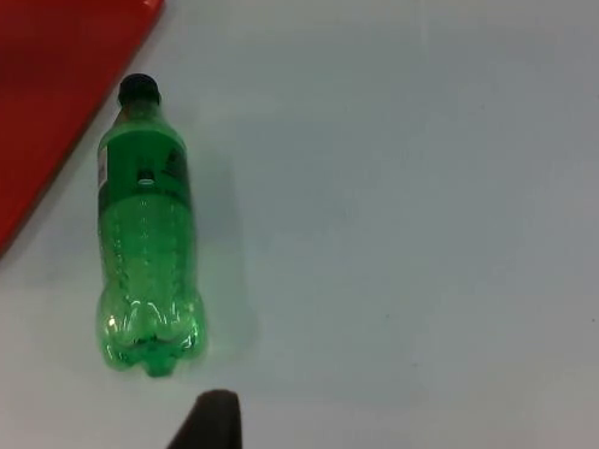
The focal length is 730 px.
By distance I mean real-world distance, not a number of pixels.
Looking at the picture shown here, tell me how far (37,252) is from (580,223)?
369mm

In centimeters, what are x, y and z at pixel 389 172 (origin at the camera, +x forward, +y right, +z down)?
(54.3, 6.6, -3.8)

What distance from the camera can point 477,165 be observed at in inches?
21.58

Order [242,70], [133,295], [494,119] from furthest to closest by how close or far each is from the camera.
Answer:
[242,70] > [494,119] > [133,295]

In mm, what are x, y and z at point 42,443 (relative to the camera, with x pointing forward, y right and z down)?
(404, -142, 122)

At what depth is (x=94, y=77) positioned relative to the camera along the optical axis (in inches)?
24.01

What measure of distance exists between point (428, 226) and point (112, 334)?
0.225 metres

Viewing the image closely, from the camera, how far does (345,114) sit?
1.924 feet

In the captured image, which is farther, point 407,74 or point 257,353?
point 407,74

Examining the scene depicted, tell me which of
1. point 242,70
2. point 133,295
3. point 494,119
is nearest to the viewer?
point 133,295

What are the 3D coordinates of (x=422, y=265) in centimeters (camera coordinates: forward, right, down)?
(48.7, 8.1, 2.7)

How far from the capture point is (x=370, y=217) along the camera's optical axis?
1.690ft

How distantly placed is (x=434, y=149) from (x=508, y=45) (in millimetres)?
151

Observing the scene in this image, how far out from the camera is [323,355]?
0.442m

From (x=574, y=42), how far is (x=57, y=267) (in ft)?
1.527

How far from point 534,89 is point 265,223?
256mm

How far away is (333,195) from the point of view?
0.528 meters

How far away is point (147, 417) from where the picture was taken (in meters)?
0.414

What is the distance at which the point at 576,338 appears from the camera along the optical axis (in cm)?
45.1

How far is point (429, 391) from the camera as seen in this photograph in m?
0.426

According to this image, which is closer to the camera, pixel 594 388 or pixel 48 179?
pixel 594 388

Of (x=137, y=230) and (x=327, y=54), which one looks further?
(x=327, y=54)

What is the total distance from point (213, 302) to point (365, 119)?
0.675 ft
